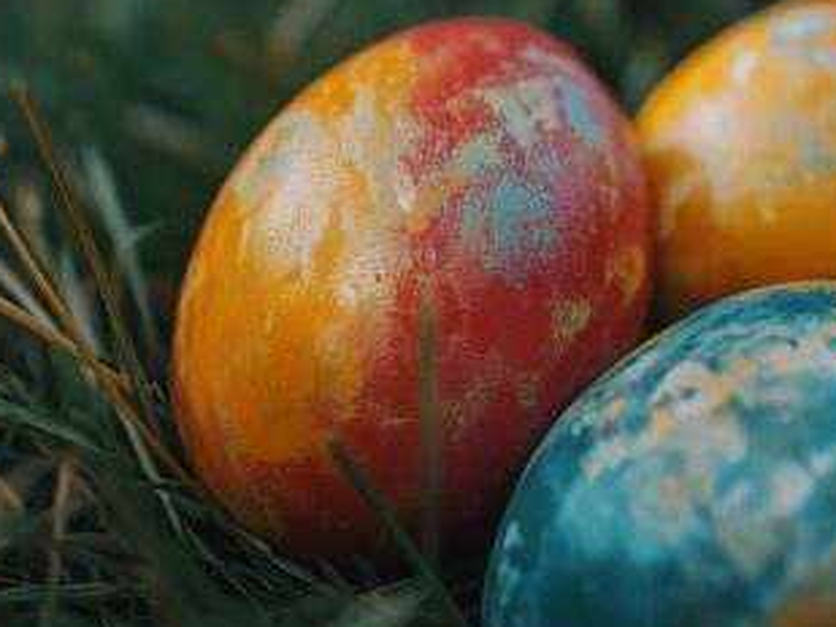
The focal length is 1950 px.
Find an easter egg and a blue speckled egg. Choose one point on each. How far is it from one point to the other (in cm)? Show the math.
Easter egg: at (409, 285), depth ≈ 18.8 cm
Blue speckled egg: at (772, 506), depth ≈ 17.2 cm
Gap in the image plane ≈ 3.8 cm
Depth gap = 18.8 − 17.2 = 1.6 cm
Total distance = √(gap in the image plane² + depth gap²) = √(3.8² + 1.6²) = 4.1 cm
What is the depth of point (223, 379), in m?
0.19
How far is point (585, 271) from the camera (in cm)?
19.5
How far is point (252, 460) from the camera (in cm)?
19.2
